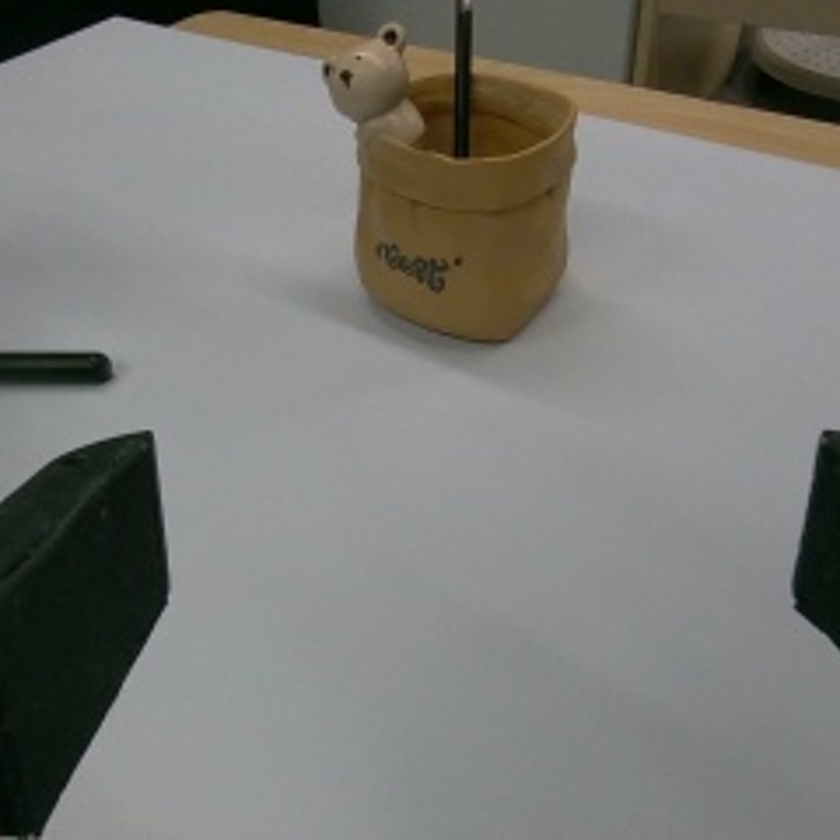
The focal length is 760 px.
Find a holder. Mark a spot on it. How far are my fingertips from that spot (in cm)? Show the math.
Where the fingertips would meet: pixel (471, 477), depth ≈ 11.2 cm
Holder: pixel (467, 218), depth ≈ 25.6 cm
Forward = object depth − fingertip depth = 25.6 − 11.2 = 14.4 cm
Right of the fingertips ≈ 1.0 cm
Down from the fingertips ≈ -7.7 cm
Distance = √(forward² + right² + down²) = √(14.4² + 1.0² + (-7.7)²) = 16.4 cm
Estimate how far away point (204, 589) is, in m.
0.226
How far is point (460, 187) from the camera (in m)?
0.248
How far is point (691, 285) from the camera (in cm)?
31.4
